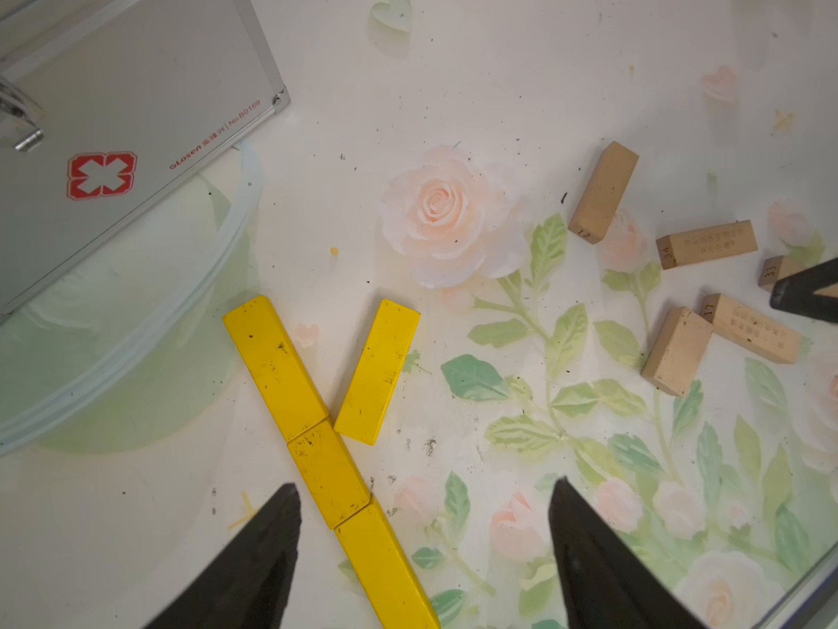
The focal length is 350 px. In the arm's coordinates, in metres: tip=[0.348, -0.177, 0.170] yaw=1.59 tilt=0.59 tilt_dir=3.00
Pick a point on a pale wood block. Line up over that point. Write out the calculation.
Pale wood block: pixel (616, 166)
Going straight down, the gripper lands at: (406, 404)
Gap right in the picture ≈ 0.169 m
Gap up in the picture ≈ 0.173 m
Picture right, in the arm's axes = (cos(yaw), sin(yaw)) = (cos(1.59), sin(1.59)) = (-0.019, 1.000)
Picture up, in the arm's axes = (-sin(yaw), cos(yaw)) = (-1.000, -0.019)
Move = gap right × picture right + gap up × picture up = 0.169 × (-0.019, 1.000) + 0.173 × (-1.000, -0.019) = (-0.176, 0.166) m
New position = tip + move = (0.348, -0.177) + (-0.176, 0.166) = (0.172, -0.011) m
Length of the move = √((-0.176)² + 0.166²) = 0.242 m
Lined up already (within 0.02 m)? 0.242 ≥ 0.02, so no
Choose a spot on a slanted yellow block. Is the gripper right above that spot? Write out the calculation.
Slanted yellow block: pixel (298, 409)
Going straight down, the gripper lands at: (406, 404)
Gap right in the picture ≈ -0.071 m
Gap up in the picture ≈ 0.000 m
Picture right, in the arm's axes = (cos(yaw), sin(yaw)) = (cos(1.59), sin(1.59)) = (-0.019, 1.000)
Picture up, in the arm's axes = (-sin(yaw), cos(yaw)) = (-1.000, -0.019)
Move = gap right × picture right + gap up × picture up = -0.071 × (-0.019, 1.000) + 0.000 × (-1.000, -0.019) = (0.001, -0.071) m
New position = tip + move = (0.348, -0.177) + (0.001, -0.071) = (0.349, -0.248) m
Length of the move = √(0.001² + (-0.071)²) = 0.071 m
Lined up (within 0.02 m)? 0.071 ≥ 0.02, so no
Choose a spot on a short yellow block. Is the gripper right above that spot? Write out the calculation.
Short yellow block: pixel (322, 459)
Going straight down, the gripper lands at: (406, 404)
Gap right in the picture ≈ -0.055 m
Gap up in the picture ≈ -0.030 m
Picture right, in the arm's axes = (cos(yaw), sin(yaw)) = (cos(1.59), sin(1.59)) = (-0.019, 1.000)
Picture up, in the arm's axes = (-sin(yaw), cos(yaw)) = (-1.000, -0.019)
Move = gap right × picture right + gap up × picture up = -0.055 × (-0.019, 1.000) + (-0.030) × (-1.000, -0.019) = (0.031, -0.054) m
New position = tip + move = (0.348, -0.177) + (0.031, -0.054) = (0.379, -0.231) m
Length of the move = √(0.031² + (-0.054)²) = 0.062 m
Lined up (within 0.02 m)? 0.062 ≥ 0.02, so no
